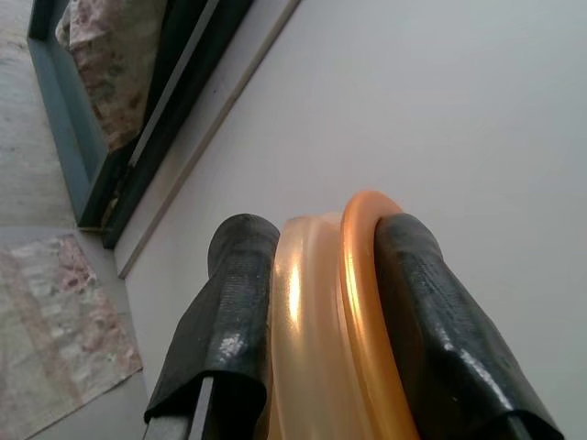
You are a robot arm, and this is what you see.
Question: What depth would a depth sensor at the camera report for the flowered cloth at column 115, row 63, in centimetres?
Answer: 57.2 cm

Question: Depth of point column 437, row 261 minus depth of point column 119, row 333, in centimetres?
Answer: -77.9 cm

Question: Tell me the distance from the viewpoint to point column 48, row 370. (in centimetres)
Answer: 72.6 cm

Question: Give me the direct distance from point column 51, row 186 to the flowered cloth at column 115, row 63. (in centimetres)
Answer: 61.8 cm

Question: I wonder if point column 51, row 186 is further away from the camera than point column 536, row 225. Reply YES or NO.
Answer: YES

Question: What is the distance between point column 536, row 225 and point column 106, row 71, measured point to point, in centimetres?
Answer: 61.5 cm

